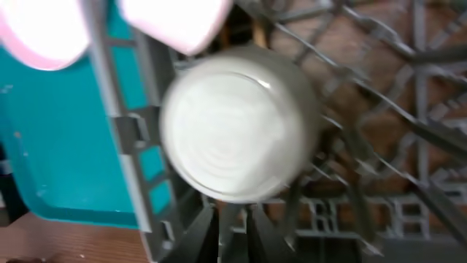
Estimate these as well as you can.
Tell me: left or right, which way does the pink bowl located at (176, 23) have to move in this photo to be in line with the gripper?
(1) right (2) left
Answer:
(1)
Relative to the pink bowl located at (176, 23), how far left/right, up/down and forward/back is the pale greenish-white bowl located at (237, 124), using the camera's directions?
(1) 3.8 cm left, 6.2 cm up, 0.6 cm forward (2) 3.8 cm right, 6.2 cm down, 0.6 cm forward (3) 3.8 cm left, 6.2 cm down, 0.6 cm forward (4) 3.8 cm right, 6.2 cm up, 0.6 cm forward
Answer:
(2)
